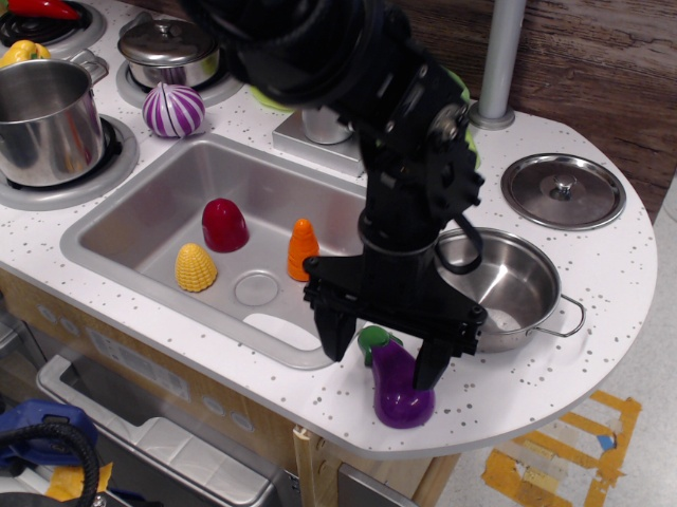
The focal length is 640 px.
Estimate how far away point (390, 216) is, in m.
0.296
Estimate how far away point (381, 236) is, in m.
0.307
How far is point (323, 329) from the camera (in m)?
0.369
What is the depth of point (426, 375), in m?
0.359
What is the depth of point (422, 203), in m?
0.290
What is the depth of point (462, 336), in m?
0.344
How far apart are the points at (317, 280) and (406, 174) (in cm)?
10.1
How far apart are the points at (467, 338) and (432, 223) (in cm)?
8.2
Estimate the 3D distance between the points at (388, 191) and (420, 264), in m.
0.049
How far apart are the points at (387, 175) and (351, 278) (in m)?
0.081
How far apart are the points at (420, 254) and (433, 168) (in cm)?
5.2
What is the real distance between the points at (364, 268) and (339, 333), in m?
0.059
